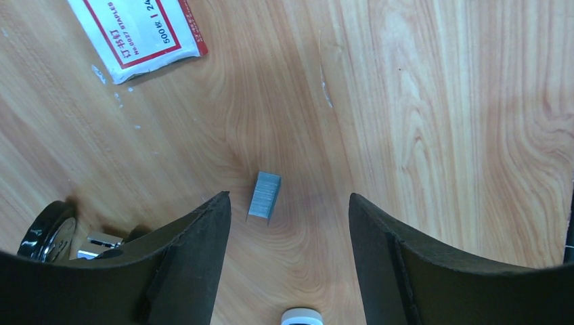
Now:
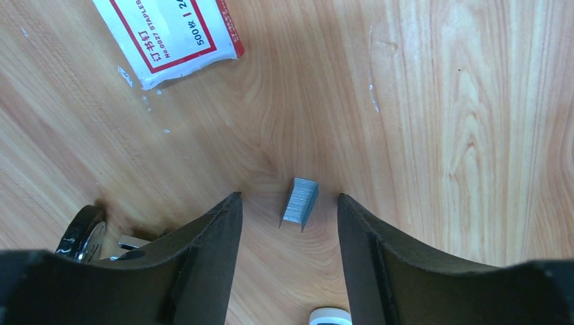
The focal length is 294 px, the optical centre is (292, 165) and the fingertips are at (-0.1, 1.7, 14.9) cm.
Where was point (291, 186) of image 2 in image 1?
[255, 180]
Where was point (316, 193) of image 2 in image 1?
[279, 187]
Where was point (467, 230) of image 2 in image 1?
[424, 223]
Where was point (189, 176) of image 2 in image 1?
[159, 171]
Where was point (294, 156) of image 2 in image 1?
[258, 150]
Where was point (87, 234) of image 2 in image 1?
[55, 228]
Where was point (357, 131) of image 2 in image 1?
[314, 125]
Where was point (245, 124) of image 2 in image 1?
[211, 119]
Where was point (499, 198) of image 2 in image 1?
[449, 190]
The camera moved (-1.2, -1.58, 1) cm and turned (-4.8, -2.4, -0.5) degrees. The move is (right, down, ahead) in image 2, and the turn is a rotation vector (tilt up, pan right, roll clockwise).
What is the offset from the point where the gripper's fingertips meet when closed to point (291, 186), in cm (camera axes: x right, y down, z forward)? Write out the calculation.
Same point in image 1: (255, 180)
Lens distortion: small
With the camera's turn undone = (255, 180) rotated by (4.8, 2.4, 0.5) degrees = (267, 155)
Shift in y = 155 - 186 = -31 px
Pixels from centre = 155 - 165 = -10 px
Depth = (focal length × move down - pixels from centre × move ahead) / shift = (294 × (-1.58) - (-10) × 1) / (-31) = (-464.52 - (-10)) / (-31) = -454.52 / (-31) = 14.7 cm
Right of the camera = (x - centre x) × depth / focal length = (291 - 292) × 14.7 / 294 = 0.0 cm
Down from the camera = (y - centre y) × depth / focal length = (186 - 165) × 14.7 / 294 = 1.1 cm
From the fingertips = (right, down, depth) - fingertips = (0.0, 1.1, 14.7) - (-0.1, 1.7, 14.9) = (0.1, -0.6, -0.2) cm
Would the fingertips close on that exact spot? yes
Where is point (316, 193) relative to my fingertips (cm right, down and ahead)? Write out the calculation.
Same point in image 1: (279, 187)
Lens distortion: small
With the camera's turn undone = (279, 187) rotated by (4.8, 2.4, 0.5) degrees = (291, 162)
Shift in y = 162 - 193 = -31 px
Pixels from centre = 162 - 165 = -3 px
Depth = (focal length × move down - pixels from centre × move ahead) / shift = (294 × (-1.58) - (-3) × 1) / (-31) = (-464.52 - (-3)) / (-31) = -461.52 / (-31) = 14.9 cm
Right of the camera = (x - centre x) × depth / focal length = (316 - 292) × 14.9 / 294 = 1.2 cm
Down from the camera = (y - centre y) × depth / focal length = (193 - 165) × 14.9 / 294 = 1.4 cm
From the fingertips = (right, down, depth) - fingertips = (1.2, 1.4, 14.9) - (-0.1, 1.7, 14.9) = (1.3, -0.3, 0.0) cm
Would the fingertips close on that exact spot? yes
